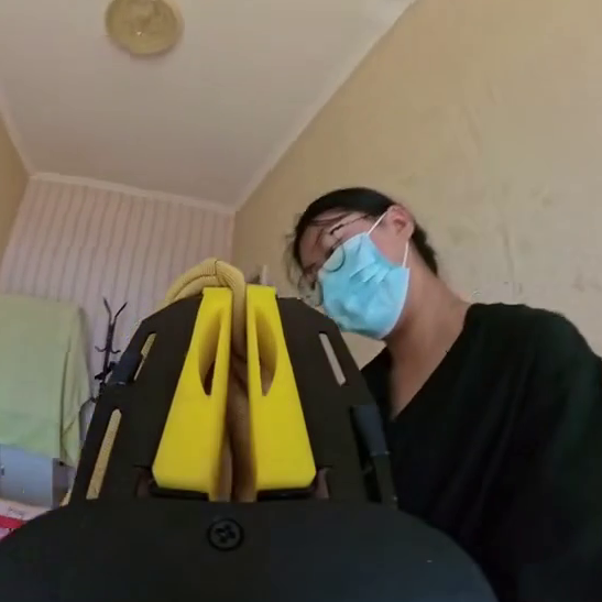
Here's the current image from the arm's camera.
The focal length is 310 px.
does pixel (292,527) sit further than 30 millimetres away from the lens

yes

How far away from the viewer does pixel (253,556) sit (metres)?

0.044 metres

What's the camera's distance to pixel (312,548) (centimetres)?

4.7 centimetres

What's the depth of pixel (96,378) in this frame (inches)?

69.4 inches

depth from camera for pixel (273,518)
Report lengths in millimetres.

50 millimetres

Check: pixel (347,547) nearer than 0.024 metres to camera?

no

